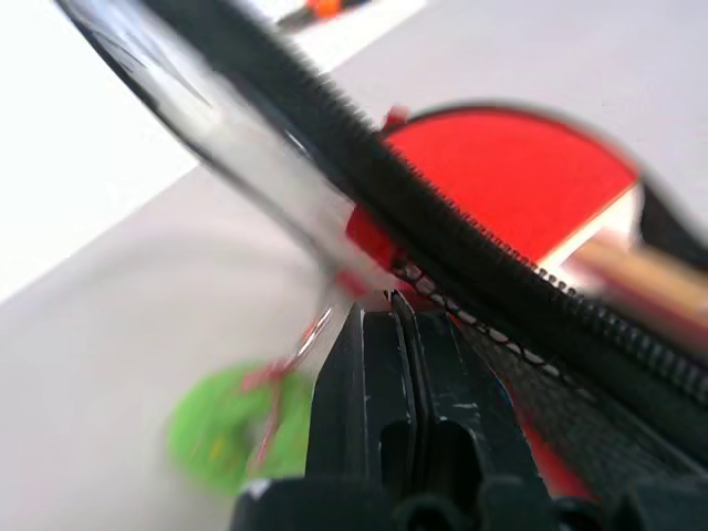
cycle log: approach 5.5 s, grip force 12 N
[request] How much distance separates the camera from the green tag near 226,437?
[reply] 0.203 m
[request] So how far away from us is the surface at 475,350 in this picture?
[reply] 0.073 m
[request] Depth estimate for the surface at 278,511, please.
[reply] 0.049 m
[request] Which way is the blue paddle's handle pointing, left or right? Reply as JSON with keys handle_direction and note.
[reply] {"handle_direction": "right", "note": "the paddle face is red, not blue"}
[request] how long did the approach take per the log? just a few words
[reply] 5.5 s
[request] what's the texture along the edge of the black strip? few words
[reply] a row of small zipper teeth
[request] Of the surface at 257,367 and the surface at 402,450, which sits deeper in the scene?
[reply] the surface at 257,367
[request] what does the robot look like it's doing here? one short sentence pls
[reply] The gripper seems to be working the zipper on a clear-sided case with a paddle in it.
